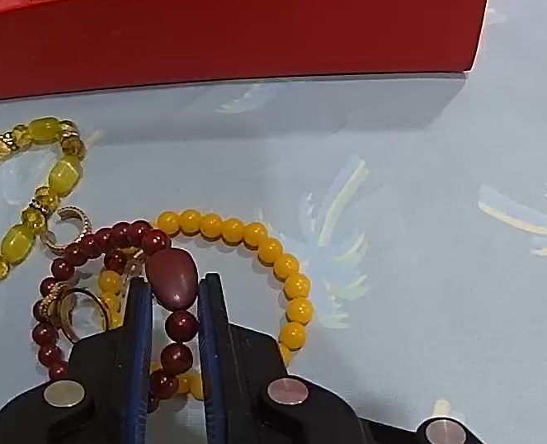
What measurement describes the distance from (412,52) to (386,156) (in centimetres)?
3.9

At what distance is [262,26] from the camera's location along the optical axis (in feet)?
0.535

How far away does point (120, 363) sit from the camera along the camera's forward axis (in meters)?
0.086

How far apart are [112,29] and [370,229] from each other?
11.0cm

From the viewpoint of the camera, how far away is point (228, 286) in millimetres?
153

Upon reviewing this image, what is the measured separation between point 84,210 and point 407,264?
0.110 m

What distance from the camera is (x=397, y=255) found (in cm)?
15.2

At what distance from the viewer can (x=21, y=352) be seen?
148 millimetres

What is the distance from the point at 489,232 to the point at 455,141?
0.035 m

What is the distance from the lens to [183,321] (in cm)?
12.0

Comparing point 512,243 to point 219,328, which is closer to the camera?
point 219,328

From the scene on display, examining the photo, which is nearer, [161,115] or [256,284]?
[256,284]

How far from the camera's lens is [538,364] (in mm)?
131

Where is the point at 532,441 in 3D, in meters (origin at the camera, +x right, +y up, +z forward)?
(0.075, -0.062, 0.121)

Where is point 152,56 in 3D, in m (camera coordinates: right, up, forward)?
(-0.043, 0.060, 0.176)

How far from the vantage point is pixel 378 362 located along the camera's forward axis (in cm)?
13.9

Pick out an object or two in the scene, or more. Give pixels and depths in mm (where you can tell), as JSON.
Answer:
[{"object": "orange bead bracelet", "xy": [256, 250]}, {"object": "yellow bead bracelet", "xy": [17, 192]}, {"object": "dark red bead bracelet", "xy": [174, 324]}, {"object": "red tray", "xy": [199, 44], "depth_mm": 170}]

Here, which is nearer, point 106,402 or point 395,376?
point 106,402
